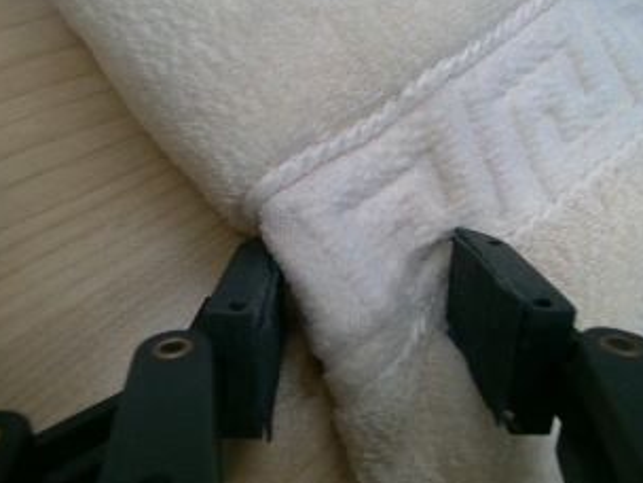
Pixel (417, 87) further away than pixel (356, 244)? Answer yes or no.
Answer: Yes
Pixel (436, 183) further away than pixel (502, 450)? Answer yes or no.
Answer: Yes
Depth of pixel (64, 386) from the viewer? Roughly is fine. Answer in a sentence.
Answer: The distance from the camera to pixel (64, 386) is 9 cm.
